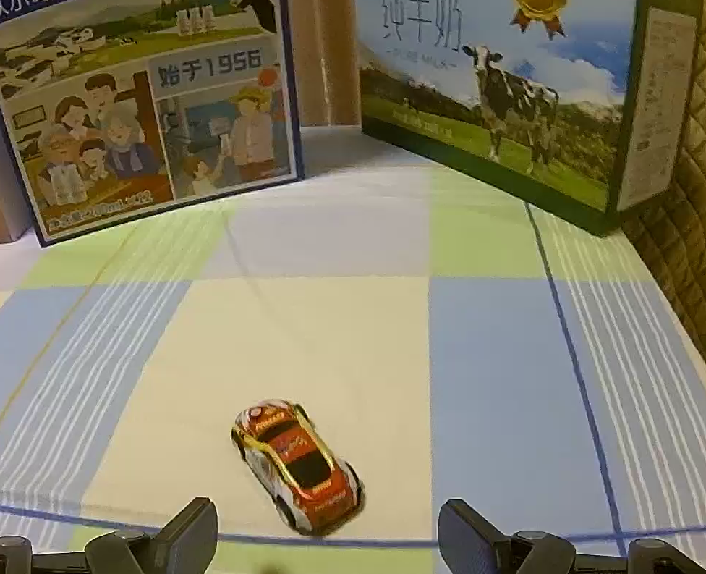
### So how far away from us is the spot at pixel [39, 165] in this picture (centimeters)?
~36 centimeters.

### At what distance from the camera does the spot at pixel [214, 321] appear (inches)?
~12 inches.

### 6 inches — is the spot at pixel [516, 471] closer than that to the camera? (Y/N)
N.

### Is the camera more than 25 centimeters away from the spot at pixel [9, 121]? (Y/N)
Y.

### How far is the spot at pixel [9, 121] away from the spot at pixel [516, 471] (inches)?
~16 inches.

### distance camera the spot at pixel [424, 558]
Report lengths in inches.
~7 inches.

